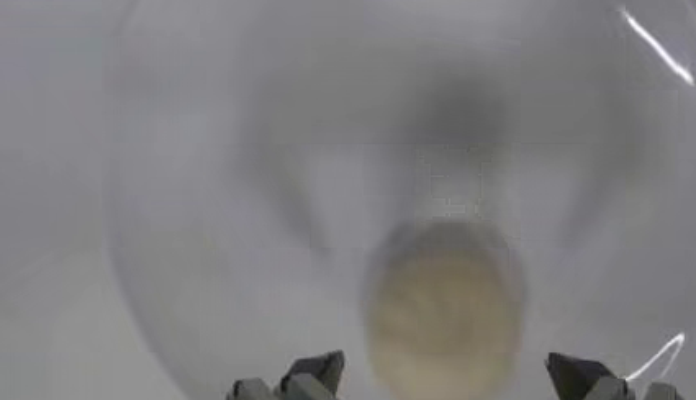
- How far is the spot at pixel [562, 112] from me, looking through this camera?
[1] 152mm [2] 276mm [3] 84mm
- 2
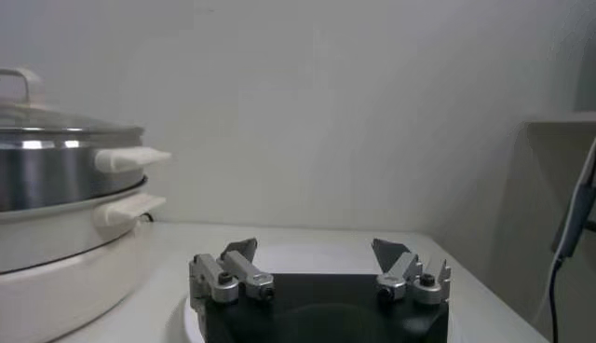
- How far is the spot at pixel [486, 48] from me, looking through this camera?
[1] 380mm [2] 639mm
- 2
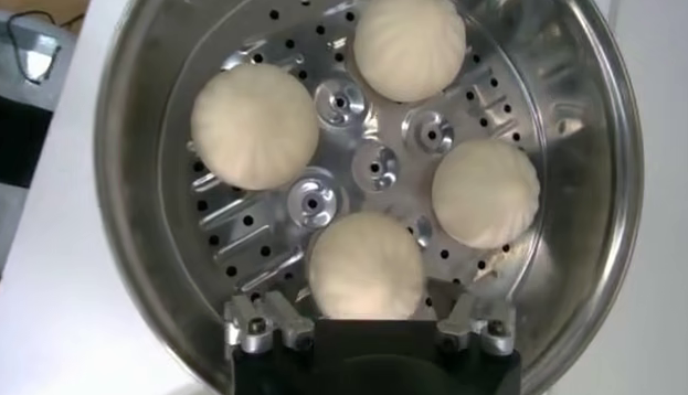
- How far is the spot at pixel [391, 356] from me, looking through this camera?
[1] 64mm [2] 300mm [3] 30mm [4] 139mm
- 4
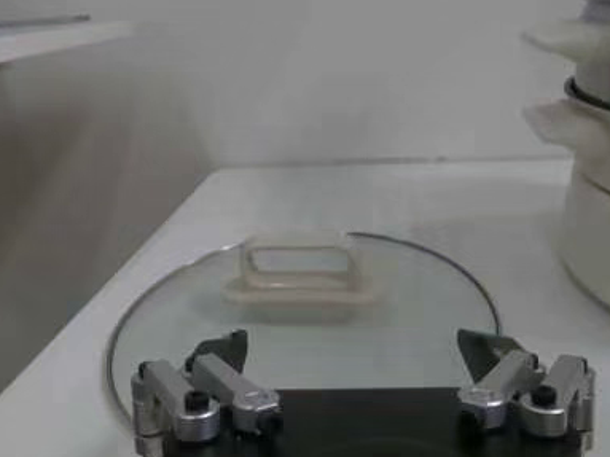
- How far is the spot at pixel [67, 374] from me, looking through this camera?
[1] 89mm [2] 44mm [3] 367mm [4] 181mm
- 3
